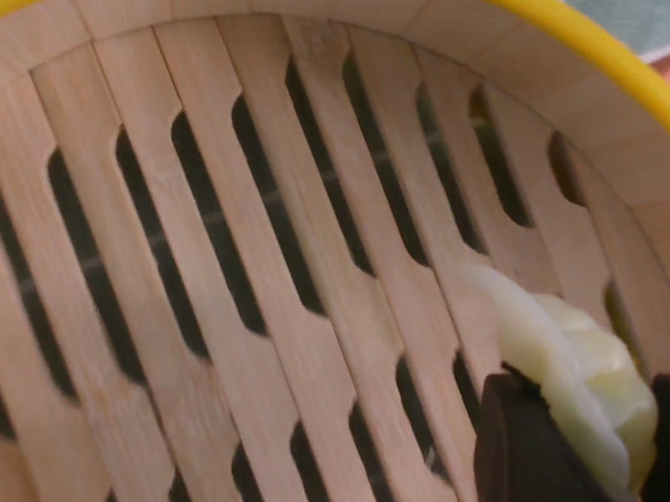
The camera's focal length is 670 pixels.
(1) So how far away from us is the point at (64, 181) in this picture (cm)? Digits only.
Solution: 14.8
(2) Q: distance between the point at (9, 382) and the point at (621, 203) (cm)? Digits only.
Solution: 15.0
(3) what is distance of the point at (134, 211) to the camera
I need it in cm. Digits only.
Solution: 15.1
